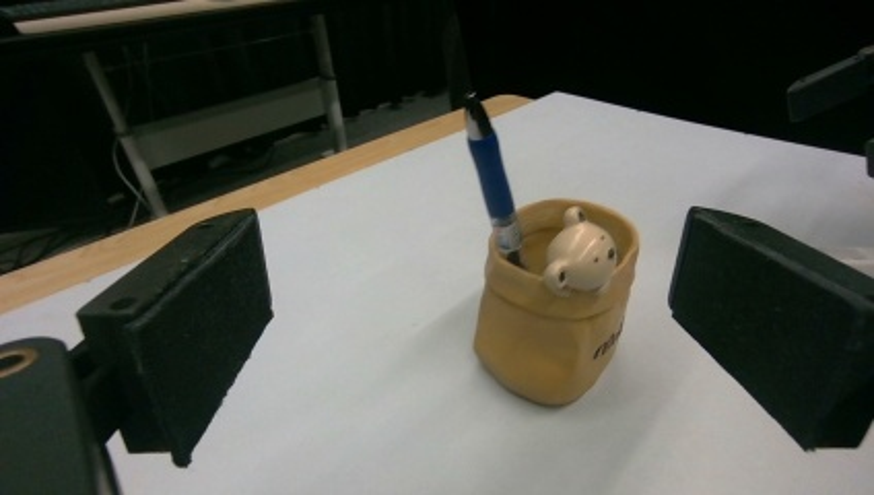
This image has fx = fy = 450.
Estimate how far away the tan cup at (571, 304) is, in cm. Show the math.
Physical size ≈ 6.6 cm
Edge pixels: (485, 290), (623, 313)
Size in the image = sqrt((623 - 485)^2 + (313 - 290)^2) = 140 px
Depth = focal length * physical size / size in the image = 450 * 6.6 / 140 = 21.2 cm
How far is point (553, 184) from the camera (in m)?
0.425
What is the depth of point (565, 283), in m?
0.177
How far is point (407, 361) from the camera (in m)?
0.259
